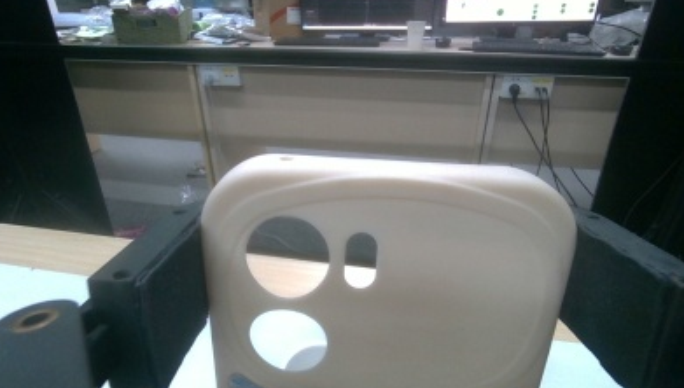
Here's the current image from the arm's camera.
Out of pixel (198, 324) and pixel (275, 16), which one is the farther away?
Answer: pixel (275, 16)
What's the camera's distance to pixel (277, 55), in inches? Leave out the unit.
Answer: 39.8
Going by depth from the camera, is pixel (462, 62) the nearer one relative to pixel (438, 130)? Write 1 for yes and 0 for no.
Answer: 1
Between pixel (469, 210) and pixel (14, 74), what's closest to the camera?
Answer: pixel (469, 210)
